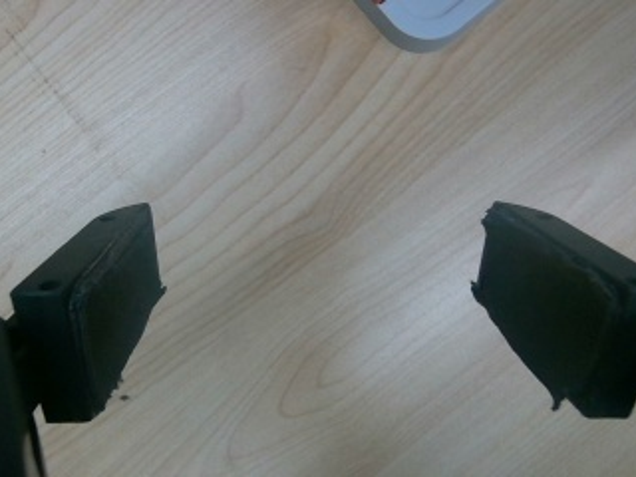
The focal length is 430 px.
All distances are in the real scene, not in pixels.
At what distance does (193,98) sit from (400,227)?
0.368 feet

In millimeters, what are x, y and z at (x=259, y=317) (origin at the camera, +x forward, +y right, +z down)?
(193, -27, 35)

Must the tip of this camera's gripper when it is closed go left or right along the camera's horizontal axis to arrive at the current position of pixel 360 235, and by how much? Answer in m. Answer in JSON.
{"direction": "right", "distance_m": 0.021}

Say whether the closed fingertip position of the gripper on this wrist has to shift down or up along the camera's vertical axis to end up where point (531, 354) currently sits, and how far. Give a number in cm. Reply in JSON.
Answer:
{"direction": "down", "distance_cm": 2.8}

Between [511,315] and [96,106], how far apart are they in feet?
0.629

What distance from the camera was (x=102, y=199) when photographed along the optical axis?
0.192 metres

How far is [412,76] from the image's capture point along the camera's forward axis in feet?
0.666

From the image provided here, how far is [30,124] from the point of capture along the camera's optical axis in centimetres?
19.2

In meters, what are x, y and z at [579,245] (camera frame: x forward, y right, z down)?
(0.083, 0.049, 0.001)

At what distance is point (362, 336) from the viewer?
0.195m

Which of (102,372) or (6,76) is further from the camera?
(6,76)

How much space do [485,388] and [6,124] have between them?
0.823 feet

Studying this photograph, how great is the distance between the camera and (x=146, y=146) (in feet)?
0.637

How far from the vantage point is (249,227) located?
195 millimetres

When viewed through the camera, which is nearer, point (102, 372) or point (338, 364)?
point (102, 372)

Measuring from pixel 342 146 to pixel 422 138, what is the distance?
37mm

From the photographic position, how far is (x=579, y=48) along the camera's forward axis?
0.683 ft

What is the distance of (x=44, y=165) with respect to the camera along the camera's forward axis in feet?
0.627

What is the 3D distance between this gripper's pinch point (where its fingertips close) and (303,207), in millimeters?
90

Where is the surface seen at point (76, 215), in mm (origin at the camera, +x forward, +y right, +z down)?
(191, -111, -10)

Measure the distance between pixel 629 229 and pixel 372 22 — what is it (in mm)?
151

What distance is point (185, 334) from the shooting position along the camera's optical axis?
0.191 m

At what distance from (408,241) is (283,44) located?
0.355ft

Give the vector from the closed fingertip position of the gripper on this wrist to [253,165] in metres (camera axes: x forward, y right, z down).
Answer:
(0.089, -0.027, -0.029)
